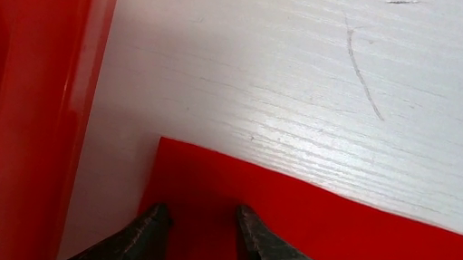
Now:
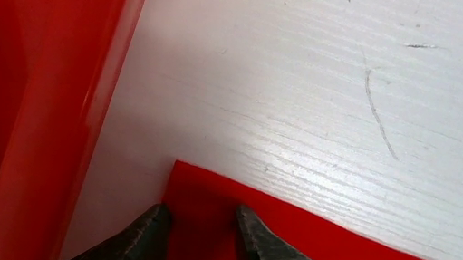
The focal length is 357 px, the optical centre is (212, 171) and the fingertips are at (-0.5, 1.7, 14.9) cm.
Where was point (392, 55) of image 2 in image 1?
[374, 13]
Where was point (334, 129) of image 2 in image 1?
[318, 93]
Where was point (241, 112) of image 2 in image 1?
[222, 82]
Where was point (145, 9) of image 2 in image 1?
out of view
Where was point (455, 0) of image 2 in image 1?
out of view
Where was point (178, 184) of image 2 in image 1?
[165, 160]
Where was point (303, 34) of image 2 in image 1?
out of view
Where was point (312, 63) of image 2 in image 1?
[292, 27]
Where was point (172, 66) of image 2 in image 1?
[150, 38]
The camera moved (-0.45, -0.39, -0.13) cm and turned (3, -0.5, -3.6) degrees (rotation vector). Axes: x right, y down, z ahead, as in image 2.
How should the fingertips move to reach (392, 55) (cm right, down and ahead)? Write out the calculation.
In image 1: (374, 13)
Lens distortion: small
With the camera's turn undone = (374, 13) rotated by (-3, 0.5, 3.6) degrees = (383, 45)
Shift in y = 45 - 55 = -10 px
Pixels from centre = 45 - 171 = -126 px
Depth = (focal length * move down - pixels from centre * move ahead) / shift = (357 * (-0.39) - (-126) * (-0.13)) / (-10) = (-139.23 - 16.38) / (-10) = -155.61 / (-10) = 15.6 cm
Right of the camera = (x - centre x) * depth / focal length = (392 - 212) * 15.6 / 357 = 7.9 cm
Down from the camera = (y - centre y) * depth / focal length = (55 - 171) * 15.6 / 357 = -5.1 cm
Offset = (right, down, depth) - fingertips = (7.9, -5.1, 15.6) - (-0.5, 1.7, 14.9) = (8.4, -6.8, 0.7) cm
Would closing now pinch that exact spot? no
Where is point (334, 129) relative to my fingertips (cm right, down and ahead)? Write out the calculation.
In image 1: (318, 93)
Lens distortion: small
With the camera's turn undone = (318, 93) rotated by (-3, 0.5, 3.6) degrees = (324, 119)
Shift in x = 324 - 334 = -10 px
Pixels from centre = 324 - 212 = 112 px
Depth = (focal length * move right - pixels from centre * move ahead) / shift = (357 * (-0.45) - 112 * (-0.13)) / (-10) = (-160.65 - (-14.56)) / (-10) = -146.09 / (-10) = 14.6 cm
Right of the camera = (x - centre x) * depth / focal length = (334 - 212) * 14.6 / 357 = 5.0 cm
Down from the camera = (y - centre y) * depth / focal length = (129 - 171) * 14.6 / 357 = -1.7 cm
Offset = (right, down, depth) - fingertips = (5.0, -1.7, 14.6) - (-0.5, 1.7, 14.9) = (5.5, -3.4, -0.3) cm
Would closing now pinch that exact spot? no
